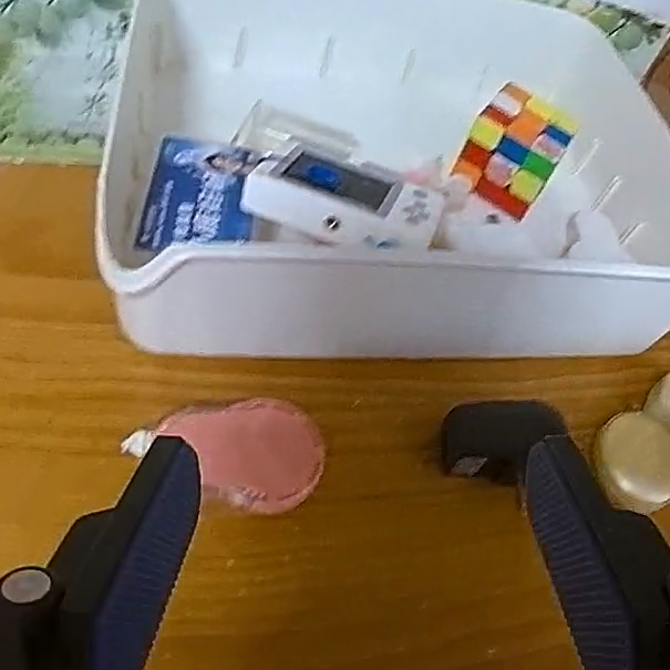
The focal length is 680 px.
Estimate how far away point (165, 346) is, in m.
0.287
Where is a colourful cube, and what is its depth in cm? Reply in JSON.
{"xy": [516, 146], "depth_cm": 38.1}
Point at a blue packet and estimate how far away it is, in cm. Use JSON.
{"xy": [189, 206], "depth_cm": 30.9}
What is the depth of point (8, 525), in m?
0.230
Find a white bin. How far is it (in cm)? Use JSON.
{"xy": [420, 299], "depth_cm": 28.1}
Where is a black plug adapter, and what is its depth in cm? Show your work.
Position in the image: (492, 440)
Endpoints: (502, 400), (502, 483)
Span in the image = 483 − 400 = 83 px
Physical span ≈ 3.8 cm
Distance from the camera = focal length × physical span ÷ span in the image = 680 × 3.8 ÷ 83 = 31.1 cm
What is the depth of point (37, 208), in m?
0.330
